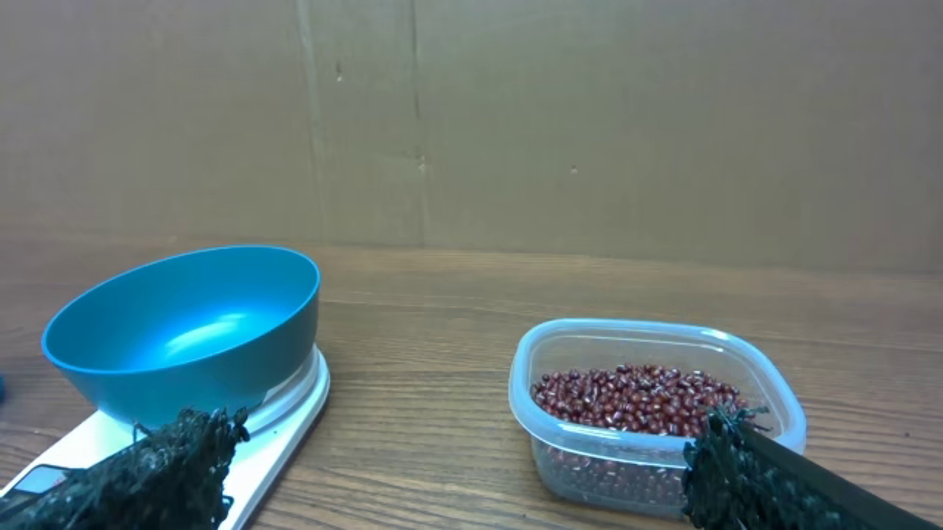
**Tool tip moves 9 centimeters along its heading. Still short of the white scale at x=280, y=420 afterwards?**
Yes

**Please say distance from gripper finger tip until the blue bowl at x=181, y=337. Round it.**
37 centimeters

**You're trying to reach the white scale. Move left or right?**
Left

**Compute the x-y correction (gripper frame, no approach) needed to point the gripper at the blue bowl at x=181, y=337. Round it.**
Left 23 centimeters and down 14 centimeters

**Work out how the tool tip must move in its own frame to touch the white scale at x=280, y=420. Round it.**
Left 13 centimeters, down 16 centimeters and forward 18 centimeters

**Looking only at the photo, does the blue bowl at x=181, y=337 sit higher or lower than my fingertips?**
Higher

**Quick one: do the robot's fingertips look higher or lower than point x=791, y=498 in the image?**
Higher

